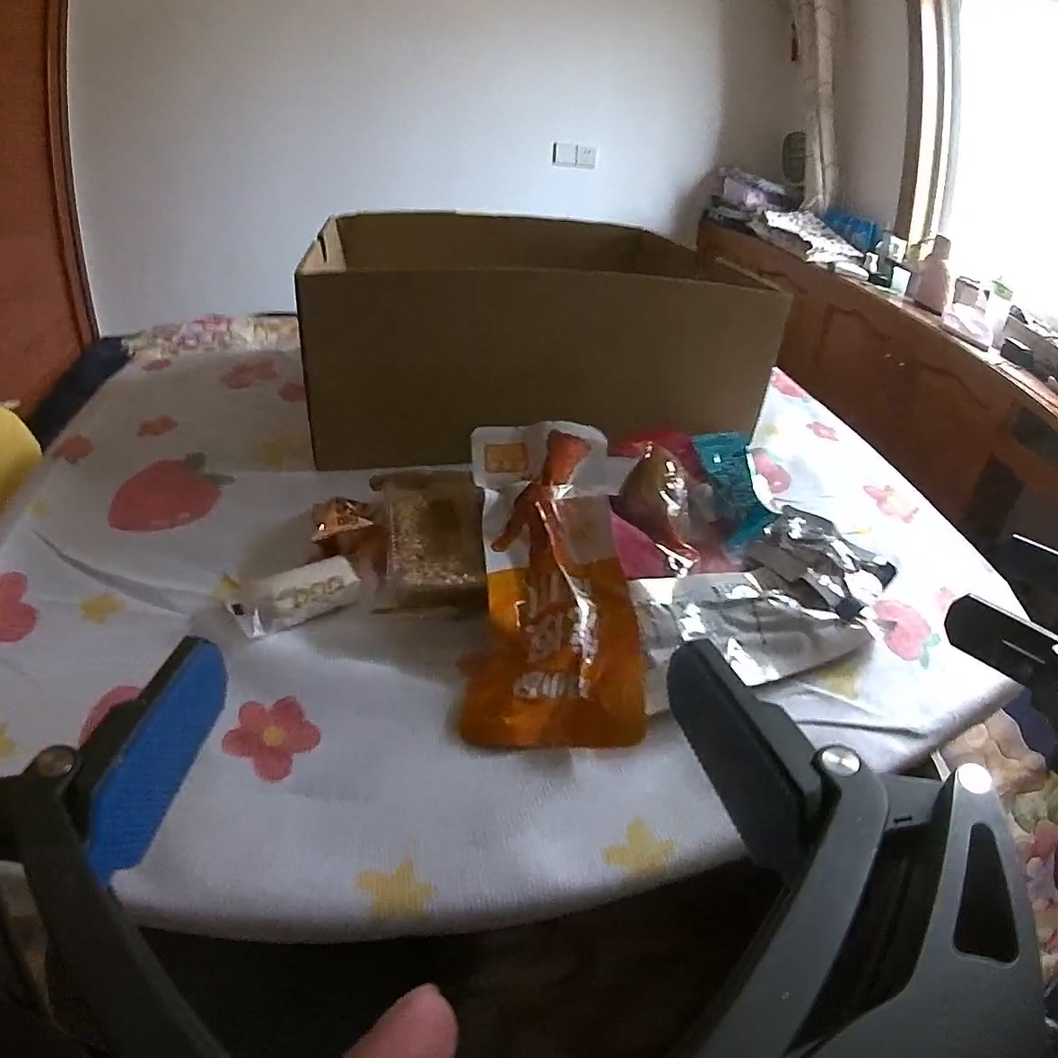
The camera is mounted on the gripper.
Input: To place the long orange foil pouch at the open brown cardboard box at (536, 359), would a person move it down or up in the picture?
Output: Up.
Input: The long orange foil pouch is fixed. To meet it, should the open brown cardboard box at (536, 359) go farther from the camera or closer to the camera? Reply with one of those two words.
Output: Closer.
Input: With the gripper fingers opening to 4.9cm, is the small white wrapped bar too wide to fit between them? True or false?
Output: False.
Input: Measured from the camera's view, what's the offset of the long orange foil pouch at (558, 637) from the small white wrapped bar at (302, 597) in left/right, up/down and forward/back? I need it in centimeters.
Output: Right: 10.5cm, down: 1.0cm and back: 2.8cm.
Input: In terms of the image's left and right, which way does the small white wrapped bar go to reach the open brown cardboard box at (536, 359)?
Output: Right.
